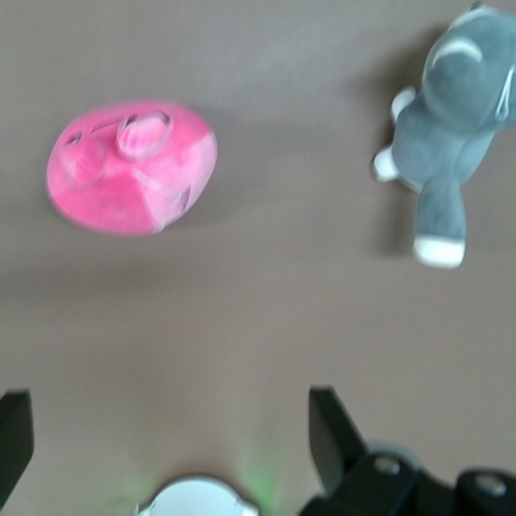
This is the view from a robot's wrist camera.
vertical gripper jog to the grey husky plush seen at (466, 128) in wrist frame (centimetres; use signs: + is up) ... 12.3
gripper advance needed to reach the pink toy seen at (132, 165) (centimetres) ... 29.9
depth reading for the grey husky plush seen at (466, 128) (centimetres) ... 47.5
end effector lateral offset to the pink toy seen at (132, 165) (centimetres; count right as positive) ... -5.2
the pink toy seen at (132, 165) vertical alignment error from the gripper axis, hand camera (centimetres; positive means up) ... 8.4
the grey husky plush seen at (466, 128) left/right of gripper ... right
